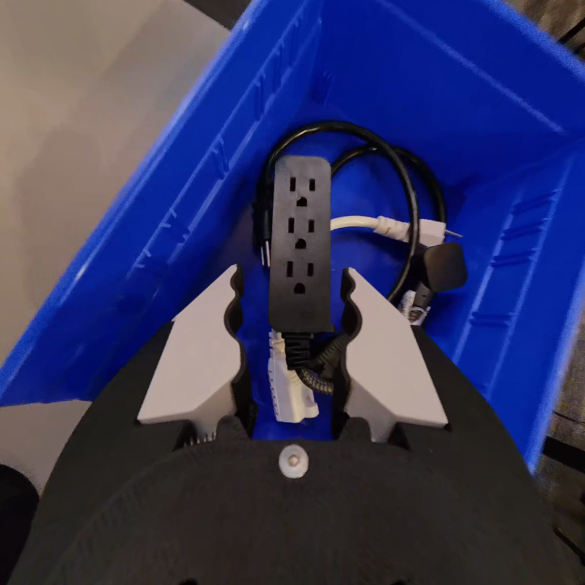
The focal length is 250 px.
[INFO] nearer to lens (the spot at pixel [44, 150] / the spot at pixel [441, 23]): The spot at pixel [441, 23]
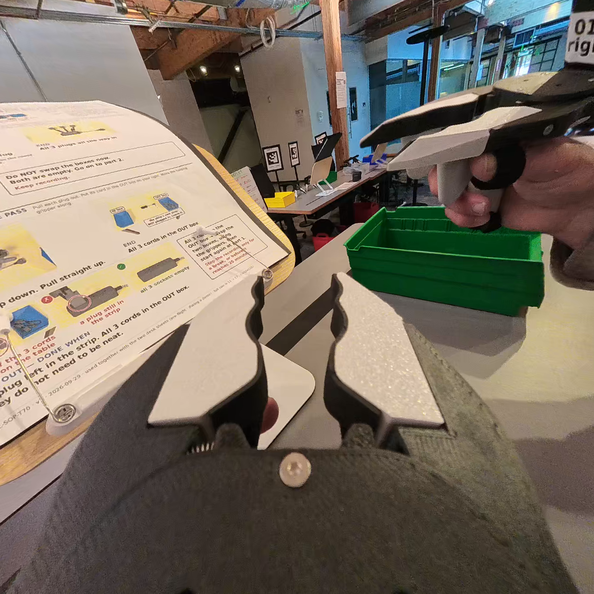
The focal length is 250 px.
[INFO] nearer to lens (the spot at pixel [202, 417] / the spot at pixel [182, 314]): The spot at pixel [202, 417]
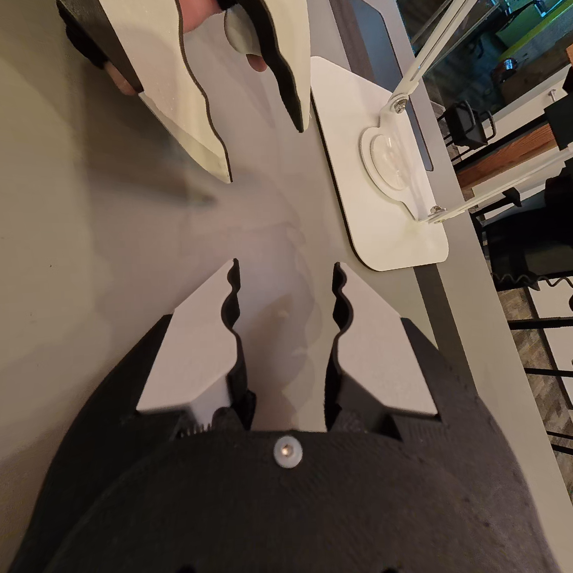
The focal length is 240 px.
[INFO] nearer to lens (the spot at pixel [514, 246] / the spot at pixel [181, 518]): The spot at pixel [181, 518]
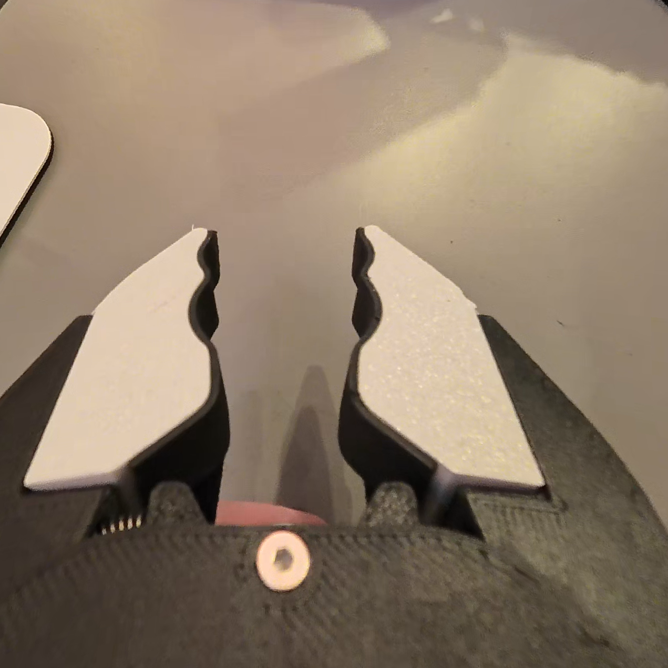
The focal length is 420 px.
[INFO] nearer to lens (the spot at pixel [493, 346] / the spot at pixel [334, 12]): The spot at pixel [493, 346]
